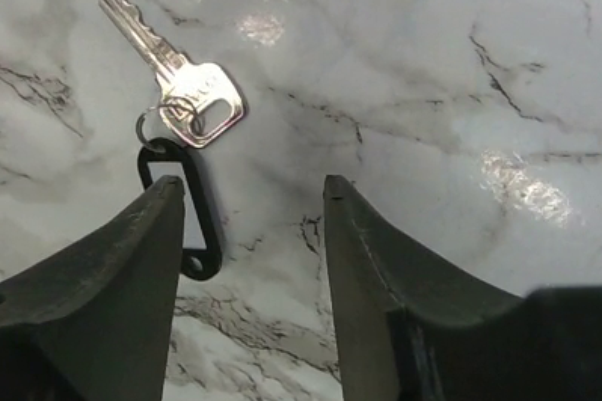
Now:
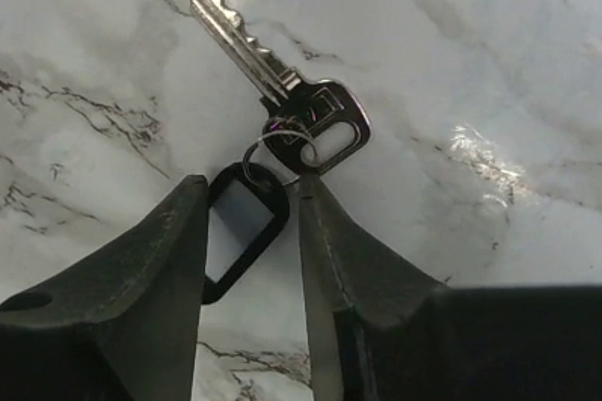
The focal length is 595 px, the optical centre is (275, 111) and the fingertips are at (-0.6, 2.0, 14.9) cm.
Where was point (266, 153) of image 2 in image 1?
[163, 122]
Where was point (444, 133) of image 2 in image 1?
[294, 82]
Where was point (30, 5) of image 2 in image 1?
out of view
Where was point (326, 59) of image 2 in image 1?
[191, 23]
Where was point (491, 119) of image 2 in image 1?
[330, 67]
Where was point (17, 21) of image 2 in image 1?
out of view
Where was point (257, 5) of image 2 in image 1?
out of view
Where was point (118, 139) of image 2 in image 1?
[40, 105]
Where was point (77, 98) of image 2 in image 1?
[6, 71]
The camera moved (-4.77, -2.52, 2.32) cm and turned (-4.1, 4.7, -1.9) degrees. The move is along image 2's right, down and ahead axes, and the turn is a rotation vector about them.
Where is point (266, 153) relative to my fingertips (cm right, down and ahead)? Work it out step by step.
In image 1: (163, 122)
Lens distortion: small
Without the rotation = (163, 122) rotated by (4.1, -4.7, 1.9) degrees = (112, 75)
Shift in x = 112 - 266 = -154 px
Pixels from centre = 112 - 275 = -163 px
Depth = (focal length * move right - pixels from centre * move ahead) / shift = (595 * (-4.77) - (-163) * 2.32) / (-154) = (-2838.15 - (-378.16)) / (-154) = -2459.99 / (-154) = 16.0 cm
Right of the camera = (x - centre x) * depth / focal length = (266 - 275) * 16.0 / 595 = -0.2 cm
Down from the camera = (y - centre y) * depth / focal length = (153 - 111) * 16.0 / 595 = 1.1 cm
Offset = (right, down, depth) - fingertips = (-0.2, 1.1, 16.0) - (-0.6, 2.0, 14.9) = (0.4, -0.9, 1.1) cm
If I closed now, would that point be between the fingertips? maybe
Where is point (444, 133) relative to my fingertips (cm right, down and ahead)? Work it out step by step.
In image 1: (294, 82)
Lens distortion: small
Without the rotation = (294, 82) rotated by (4.1, -4.7, 1.9) degrees = (247, 39)
Shift in x = 247 - 444 = -197 px
Pixels from centre = 247 - 275 = -28 px
Depth = (focal length * move right - pixels from centre * move ahead) / shift = (595 * (-4.77) - (-28) * 2.32) / (-197) = (-2838.15 - (-64.96)) / (-197) = -2773.19 / (-197) = 14.1 cm
Right of the camera = (x - centre x) * depth / focal length = (444 - 275) * 14.1 / 595 = 4.0 cm
Down from the camera = (y - centre y) * depth / focal length = (133 - 111) * 14.1 / 595 = 0.5 cm
Offset = (right, down, depth) - fingertips = (4.0, 0.5, 14.1) - (-0.6, 2.0, 14.9) = (4.6, -1.5, -0.8) cm
If I closed now, would that point be between the fingertips? maybe
